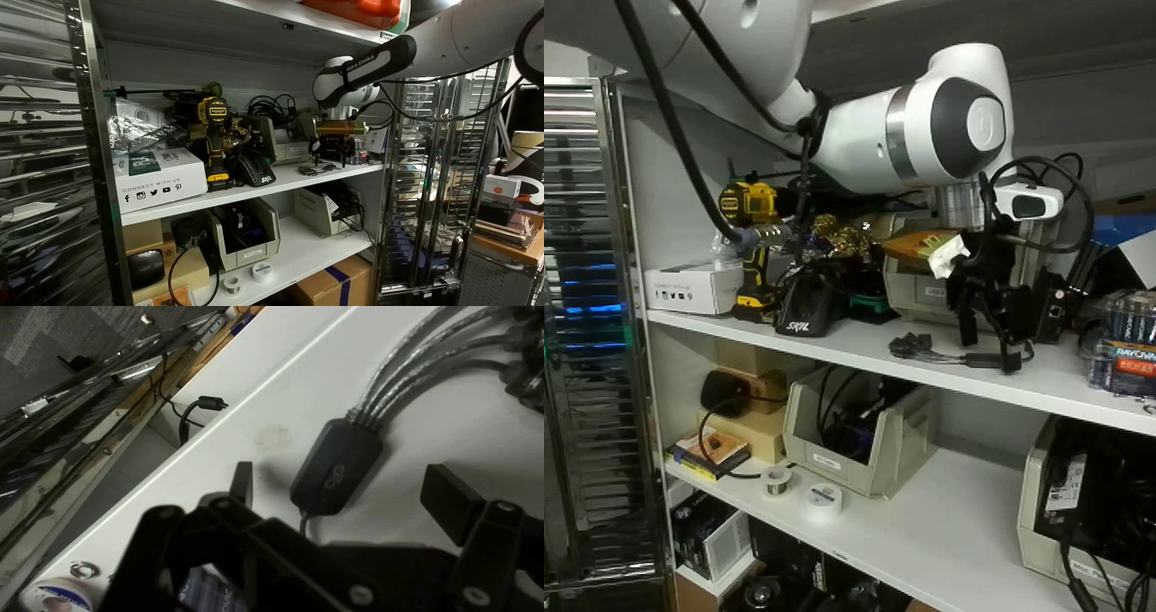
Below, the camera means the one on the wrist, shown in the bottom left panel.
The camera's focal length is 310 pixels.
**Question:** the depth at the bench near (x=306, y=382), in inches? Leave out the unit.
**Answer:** 5.5

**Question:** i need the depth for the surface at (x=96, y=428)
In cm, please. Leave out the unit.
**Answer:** 34.9

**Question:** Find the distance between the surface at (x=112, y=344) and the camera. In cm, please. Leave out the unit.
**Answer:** 144.0

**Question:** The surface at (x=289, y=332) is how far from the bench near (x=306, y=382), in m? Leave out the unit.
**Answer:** 0.325

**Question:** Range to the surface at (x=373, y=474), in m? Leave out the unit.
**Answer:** 0.164

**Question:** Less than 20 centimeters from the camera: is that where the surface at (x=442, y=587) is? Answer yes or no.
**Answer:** yes

